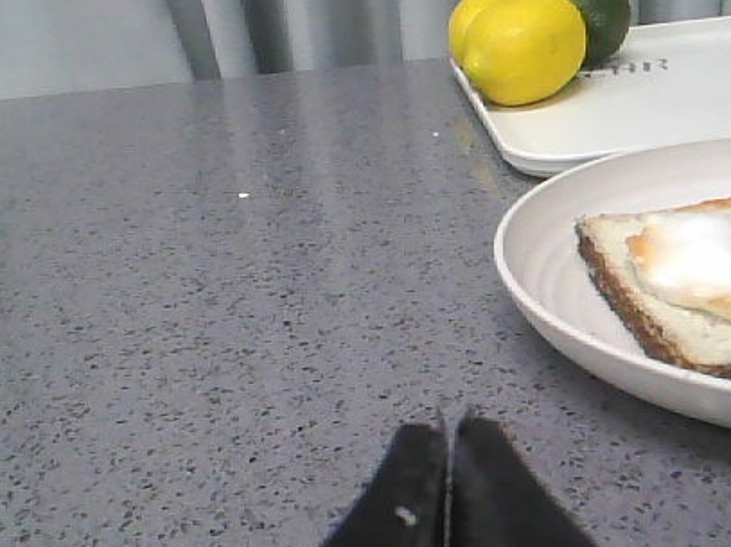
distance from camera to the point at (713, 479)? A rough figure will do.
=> Roughly 21 centimeters.
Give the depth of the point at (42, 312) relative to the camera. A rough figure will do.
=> Depth: 35 centimeters.
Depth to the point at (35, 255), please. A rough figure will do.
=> Roughly 41 centimeters from the viewpoint.
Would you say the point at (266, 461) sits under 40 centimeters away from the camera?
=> yep
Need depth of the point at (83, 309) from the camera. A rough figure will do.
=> It's about 35 centimeters away.
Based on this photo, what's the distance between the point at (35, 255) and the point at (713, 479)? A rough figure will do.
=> The distance is about 31 centimeters.
